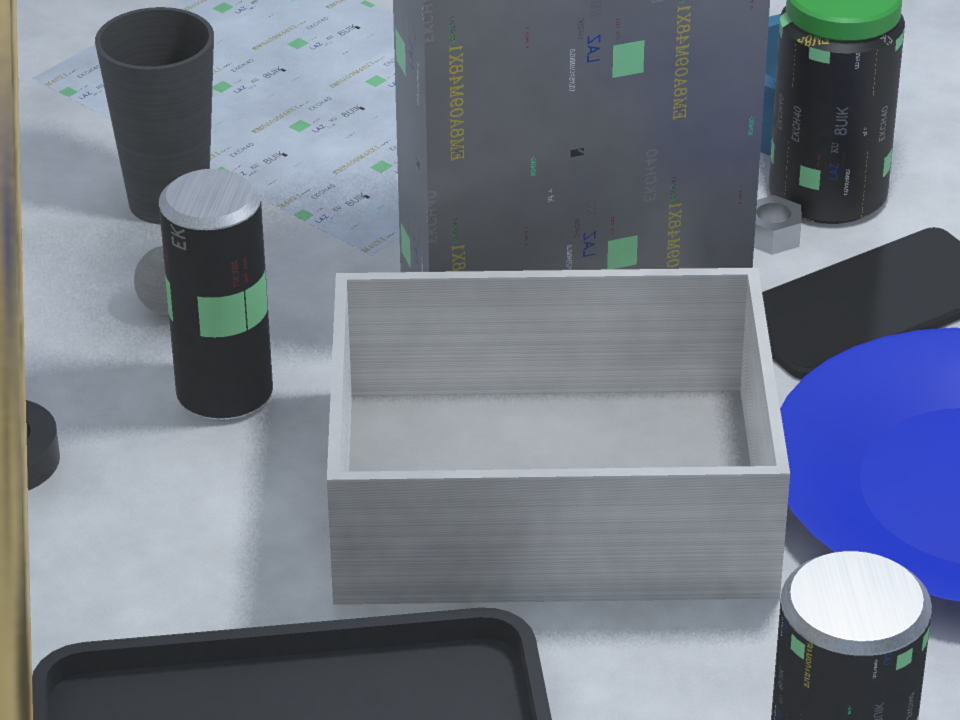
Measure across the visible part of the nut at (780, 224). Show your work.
True size ≈ 2.6 cm
Opposite edges: (756, 223), (800, 226)
Size in the image = √((800 - 756)² + (226 - 223)²) = 44 px
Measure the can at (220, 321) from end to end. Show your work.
True size ≈ 13.9 cm
Opposite edges: (206, 169), (229, 419)
Size in the image = √((229 - 206)² + (419 - 169)²) = 251 px
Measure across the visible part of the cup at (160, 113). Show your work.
True size ≈ 5.9 cm
Opposite edges: (112, 124), (211, 103)
Size in the image = √((211 - 112)² + (124 - 103)²) = 101 px
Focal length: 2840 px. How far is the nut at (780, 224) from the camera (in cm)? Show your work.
Distance from the camera = focal length · true size / size in the image = 2840 · 2.6 / 44 = 167.8 cm
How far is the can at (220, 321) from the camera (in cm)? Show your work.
Distance from the camera = focal length · true size / size in the image = 2840 · 13.9 / 251 = 157.3 cm
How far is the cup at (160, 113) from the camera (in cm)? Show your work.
Distance from the camera = focal length · true size / size in the image = 2840 · 5.9 / 101 = 165.9 cm
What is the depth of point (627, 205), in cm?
155.9
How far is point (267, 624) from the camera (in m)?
1.41
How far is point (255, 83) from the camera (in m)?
1.81
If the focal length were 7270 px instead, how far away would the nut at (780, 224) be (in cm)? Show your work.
Distance from the camera = focal length · true size / size in the image = 7270 · 2.6 / 44 = 429.6 cm
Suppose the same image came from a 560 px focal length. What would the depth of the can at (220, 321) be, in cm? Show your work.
Distance from the camera = focal length · true size / size in the image = 560 · 13.9 / 251 = 31.0 cm
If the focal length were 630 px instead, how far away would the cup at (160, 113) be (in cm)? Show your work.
Distance from the camera = focal length · true size / size in the image = 630 · 5.9 / 101 = 36.8 cm
